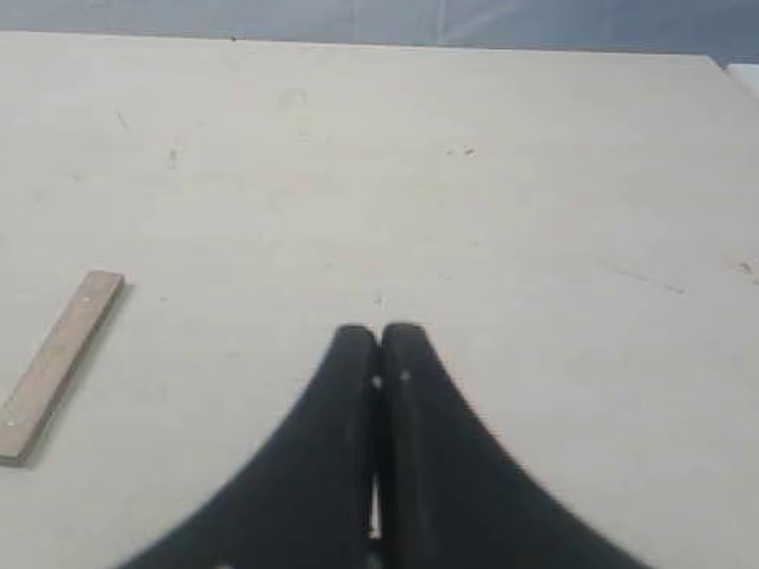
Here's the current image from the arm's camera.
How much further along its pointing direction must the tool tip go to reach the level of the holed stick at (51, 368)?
20.1 cm forward.
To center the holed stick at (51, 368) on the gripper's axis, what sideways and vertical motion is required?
Move the gripper 14.5 cm left and 13.1 cm down.
